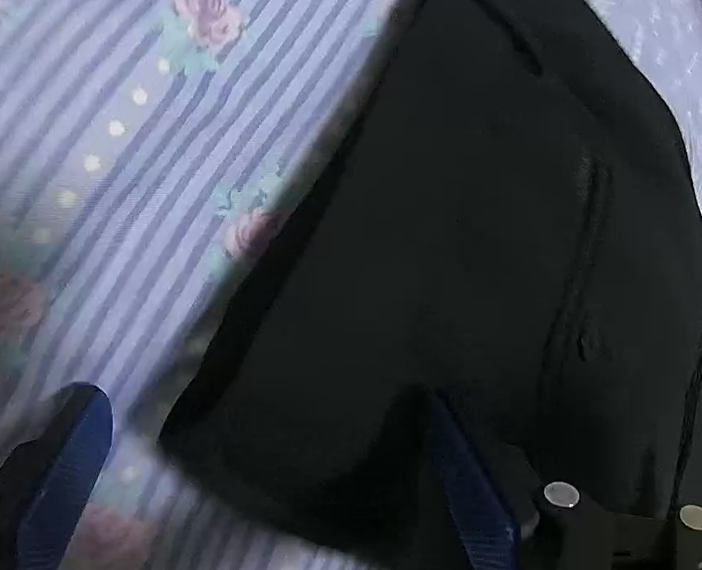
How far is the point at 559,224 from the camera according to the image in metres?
0.16

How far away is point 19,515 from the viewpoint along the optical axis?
59mm

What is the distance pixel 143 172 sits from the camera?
3.98 inches

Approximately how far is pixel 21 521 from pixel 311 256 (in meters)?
0.08

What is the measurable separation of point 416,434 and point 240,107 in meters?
0.09

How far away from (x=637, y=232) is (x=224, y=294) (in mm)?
184

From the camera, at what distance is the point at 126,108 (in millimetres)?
99

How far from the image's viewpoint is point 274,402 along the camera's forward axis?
10.0 cm

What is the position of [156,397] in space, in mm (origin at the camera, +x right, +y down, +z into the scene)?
(-41, 25, 102)

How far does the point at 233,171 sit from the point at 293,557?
0.10m

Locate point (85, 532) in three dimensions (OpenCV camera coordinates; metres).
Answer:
(-0.056, 0.056, 0.091)

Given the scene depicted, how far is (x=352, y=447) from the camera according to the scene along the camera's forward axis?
0.365 ft

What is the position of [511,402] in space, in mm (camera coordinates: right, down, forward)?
(49, 35, 145)

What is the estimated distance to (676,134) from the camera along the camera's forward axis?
0.23 m

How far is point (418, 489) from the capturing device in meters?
0.12

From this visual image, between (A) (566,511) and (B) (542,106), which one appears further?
(B) (542,106)

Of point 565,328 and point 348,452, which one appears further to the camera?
point 565,328

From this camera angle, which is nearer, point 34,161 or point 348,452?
point 34,161

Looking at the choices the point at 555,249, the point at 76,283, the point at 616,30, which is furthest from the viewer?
the point at 616,30

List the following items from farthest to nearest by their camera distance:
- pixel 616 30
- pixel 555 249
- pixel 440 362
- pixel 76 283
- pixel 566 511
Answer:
pixel 616 30, pixel 555 249, pixel 440 362, pixel 76 283, pixel 566 511

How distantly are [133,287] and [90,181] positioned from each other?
25 millimetres

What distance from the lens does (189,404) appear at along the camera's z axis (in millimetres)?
99

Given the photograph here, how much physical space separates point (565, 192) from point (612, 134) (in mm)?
59
